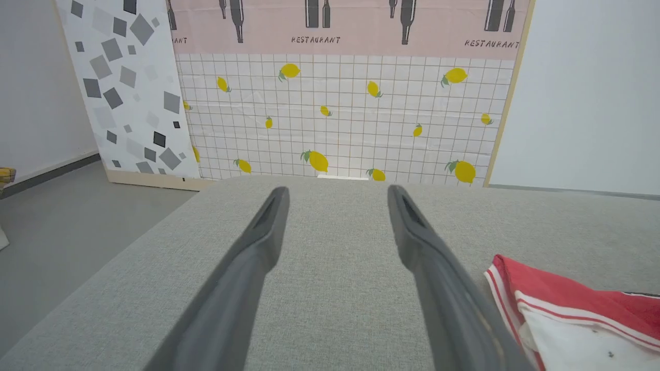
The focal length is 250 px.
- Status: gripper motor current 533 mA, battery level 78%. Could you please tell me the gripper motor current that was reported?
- 533 mA.
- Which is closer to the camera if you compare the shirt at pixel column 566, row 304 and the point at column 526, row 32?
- The shirt at pixel column 566, row 304.
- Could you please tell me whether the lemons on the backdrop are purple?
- No, they are yellow.
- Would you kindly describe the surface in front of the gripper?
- A plain grey, fabric-like tabletop.
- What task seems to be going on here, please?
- The gripper may be about to handle or fold the red and white cloth, though it isn't holding anything yet.
